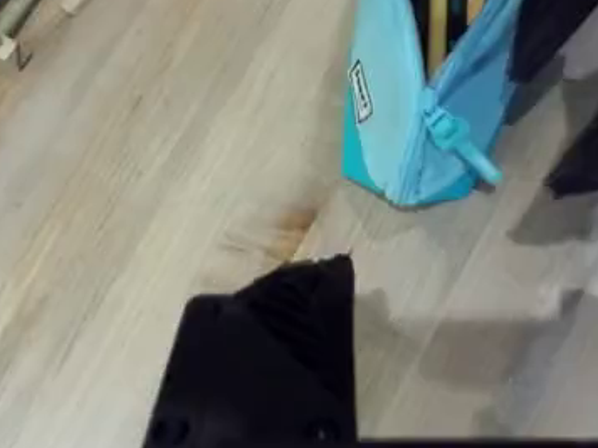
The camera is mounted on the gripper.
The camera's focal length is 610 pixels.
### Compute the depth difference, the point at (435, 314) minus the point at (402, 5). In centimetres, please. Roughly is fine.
5 centimetres

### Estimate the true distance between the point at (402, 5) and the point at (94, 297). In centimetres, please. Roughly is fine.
25 centimetres

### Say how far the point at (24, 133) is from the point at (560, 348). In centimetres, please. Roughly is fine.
37 centimetres

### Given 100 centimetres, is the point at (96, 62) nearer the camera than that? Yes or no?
yes

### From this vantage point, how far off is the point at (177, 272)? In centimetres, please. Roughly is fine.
38 centimetres

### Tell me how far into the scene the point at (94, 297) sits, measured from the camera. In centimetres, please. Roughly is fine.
39 centimetres

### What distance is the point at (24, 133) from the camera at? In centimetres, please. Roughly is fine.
43 centimetres

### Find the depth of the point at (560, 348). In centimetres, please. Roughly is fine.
32 centimetres

